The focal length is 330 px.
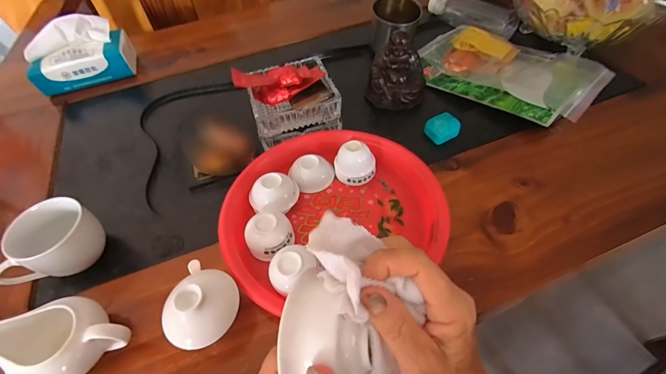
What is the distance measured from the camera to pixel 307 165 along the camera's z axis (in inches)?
16.86

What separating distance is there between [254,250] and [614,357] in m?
1.096

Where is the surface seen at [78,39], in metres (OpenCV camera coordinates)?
(-0.447, -0.259, 0.577)

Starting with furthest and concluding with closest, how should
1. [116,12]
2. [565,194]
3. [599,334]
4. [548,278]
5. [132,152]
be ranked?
1. [116,12]
2. [599,334]
3. [132,152]
4. [565,194]
5. [548,278]

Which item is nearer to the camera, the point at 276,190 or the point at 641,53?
the point at 276,190

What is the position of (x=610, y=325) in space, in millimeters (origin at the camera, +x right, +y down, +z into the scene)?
(792, 395, 939)

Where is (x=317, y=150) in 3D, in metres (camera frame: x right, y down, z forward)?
(-0.022, -0.051, 0.460)

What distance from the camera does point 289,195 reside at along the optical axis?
1.341ft

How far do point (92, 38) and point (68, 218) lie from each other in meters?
0.399

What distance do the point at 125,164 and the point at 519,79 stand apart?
1.993 ft

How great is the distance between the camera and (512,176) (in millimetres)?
428

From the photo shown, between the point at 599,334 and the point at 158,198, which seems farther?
the point at 599,334

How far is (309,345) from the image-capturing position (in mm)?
188

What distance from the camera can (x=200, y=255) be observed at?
0.381 metres

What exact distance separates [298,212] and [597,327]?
1.028 m

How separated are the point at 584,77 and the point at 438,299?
49.9cm

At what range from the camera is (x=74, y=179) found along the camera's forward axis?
473 millimetres

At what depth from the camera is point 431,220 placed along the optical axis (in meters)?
0.371

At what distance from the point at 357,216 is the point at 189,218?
21.8 centimetres

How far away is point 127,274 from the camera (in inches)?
15.01

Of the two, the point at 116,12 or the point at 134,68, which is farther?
the point at 116,12

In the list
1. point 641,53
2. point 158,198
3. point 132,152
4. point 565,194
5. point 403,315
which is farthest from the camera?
point 641,53

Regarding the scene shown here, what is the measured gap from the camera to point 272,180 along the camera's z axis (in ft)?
1.317
